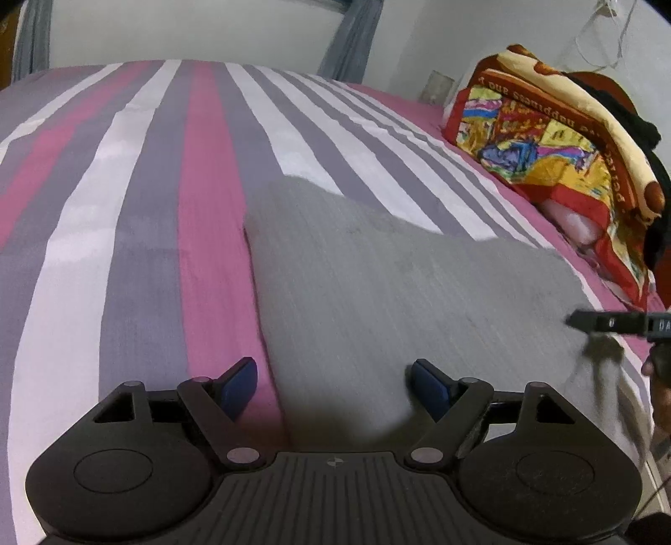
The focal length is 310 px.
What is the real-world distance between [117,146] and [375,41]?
1.99 meters

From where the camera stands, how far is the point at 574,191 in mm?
545

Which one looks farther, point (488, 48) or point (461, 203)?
point (488, 48)

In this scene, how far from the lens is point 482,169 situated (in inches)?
25.90

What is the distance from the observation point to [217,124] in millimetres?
305

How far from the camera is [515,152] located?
25.55 inches

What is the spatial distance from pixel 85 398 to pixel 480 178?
0.67m

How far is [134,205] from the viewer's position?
6.85 inches

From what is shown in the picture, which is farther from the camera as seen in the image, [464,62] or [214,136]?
[464,62]

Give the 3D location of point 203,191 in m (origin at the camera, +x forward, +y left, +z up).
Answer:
(0.206, 0.097, 0.070)

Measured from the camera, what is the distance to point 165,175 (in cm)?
20.4

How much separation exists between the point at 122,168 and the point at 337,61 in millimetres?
1767

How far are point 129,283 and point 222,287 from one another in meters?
0.05

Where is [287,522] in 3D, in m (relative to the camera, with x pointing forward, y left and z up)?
(0.044, 0.009, -0.041)

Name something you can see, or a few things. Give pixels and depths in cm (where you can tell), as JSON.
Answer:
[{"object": "colourful folded blanket", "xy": [554, 155], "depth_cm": 57.5}, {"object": "grey fleece pants", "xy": [399, 285]}, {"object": "bed sheet", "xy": [139, 218], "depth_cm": 16.9}]

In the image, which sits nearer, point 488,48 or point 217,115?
point 217,115

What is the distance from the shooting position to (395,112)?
795 millimetres

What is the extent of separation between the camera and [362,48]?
4.801ft
